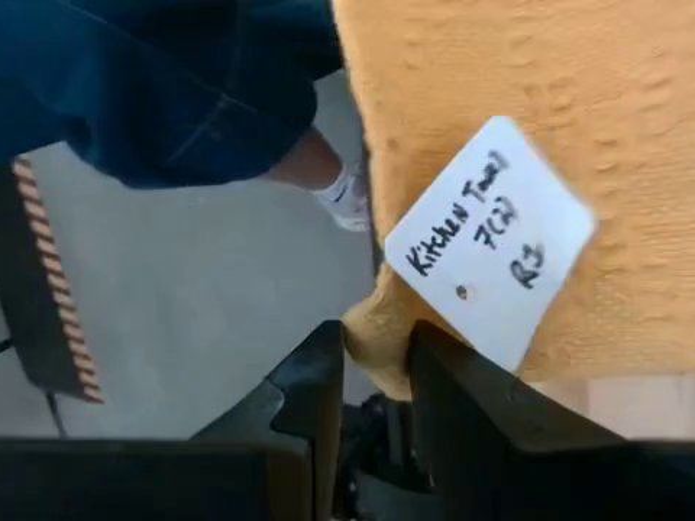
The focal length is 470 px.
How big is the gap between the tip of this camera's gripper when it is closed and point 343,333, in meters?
0.01

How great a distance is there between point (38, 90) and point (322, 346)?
15.91 inches

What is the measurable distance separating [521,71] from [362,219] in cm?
59.5

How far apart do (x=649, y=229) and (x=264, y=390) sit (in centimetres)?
12.8

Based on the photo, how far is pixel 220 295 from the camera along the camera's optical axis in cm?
121.6

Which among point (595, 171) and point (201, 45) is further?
point (201, 45)

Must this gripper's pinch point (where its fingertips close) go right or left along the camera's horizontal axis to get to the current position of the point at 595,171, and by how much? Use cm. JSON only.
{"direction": "right", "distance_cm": 6.6}

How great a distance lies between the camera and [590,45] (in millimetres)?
135

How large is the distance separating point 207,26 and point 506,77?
0.35m

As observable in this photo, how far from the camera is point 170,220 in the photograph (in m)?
1.21

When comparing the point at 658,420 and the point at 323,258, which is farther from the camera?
the point at 323,258

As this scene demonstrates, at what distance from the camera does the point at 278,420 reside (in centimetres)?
6.0

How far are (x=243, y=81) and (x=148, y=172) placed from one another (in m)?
0.12

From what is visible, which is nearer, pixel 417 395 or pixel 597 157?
pixel 417 395

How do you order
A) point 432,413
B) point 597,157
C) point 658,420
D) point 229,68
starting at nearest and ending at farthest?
1. point 432,413
2. point 597,157
3. point 658,420
4. point 229,68

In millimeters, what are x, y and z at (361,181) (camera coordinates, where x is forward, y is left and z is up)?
(675, -19, 114)

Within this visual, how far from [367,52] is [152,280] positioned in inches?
51.57

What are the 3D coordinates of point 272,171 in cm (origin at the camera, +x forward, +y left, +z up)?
(55.6, 8.9, 10.6)

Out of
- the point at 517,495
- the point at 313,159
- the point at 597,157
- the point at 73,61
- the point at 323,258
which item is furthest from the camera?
the point at 323,258

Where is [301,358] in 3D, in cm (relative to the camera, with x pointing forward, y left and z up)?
(8.0, 0.8, -1.7)

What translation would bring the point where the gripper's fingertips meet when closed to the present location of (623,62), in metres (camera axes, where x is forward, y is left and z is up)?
(0.025, -0.071, 0.075)

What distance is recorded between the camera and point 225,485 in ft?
0.11

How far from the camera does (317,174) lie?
60.8 centimetres

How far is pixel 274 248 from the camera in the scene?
1.08 meters

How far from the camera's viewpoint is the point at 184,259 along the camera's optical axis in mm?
1235

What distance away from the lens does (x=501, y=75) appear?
143mm

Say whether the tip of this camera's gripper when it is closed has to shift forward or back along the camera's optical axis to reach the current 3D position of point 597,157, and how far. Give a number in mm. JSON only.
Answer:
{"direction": "forward", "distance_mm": 30}
